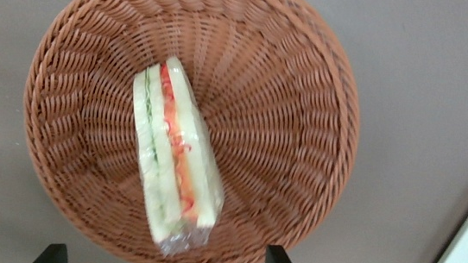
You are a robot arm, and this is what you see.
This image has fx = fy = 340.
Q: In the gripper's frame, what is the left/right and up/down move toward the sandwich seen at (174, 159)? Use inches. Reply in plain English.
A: Go 0.1 in left and 1.0 in up.
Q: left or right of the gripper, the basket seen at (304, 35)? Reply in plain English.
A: Right, judging by the image.
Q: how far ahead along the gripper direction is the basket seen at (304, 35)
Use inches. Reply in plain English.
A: Close to 4.5 in.
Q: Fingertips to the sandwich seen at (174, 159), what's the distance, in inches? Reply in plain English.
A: Looks like 3.9 in.
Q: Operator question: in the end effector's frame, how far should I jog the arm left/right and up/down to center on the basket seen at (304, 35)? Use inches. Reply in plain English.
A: It's 3.9 in right and 4.6 in up.
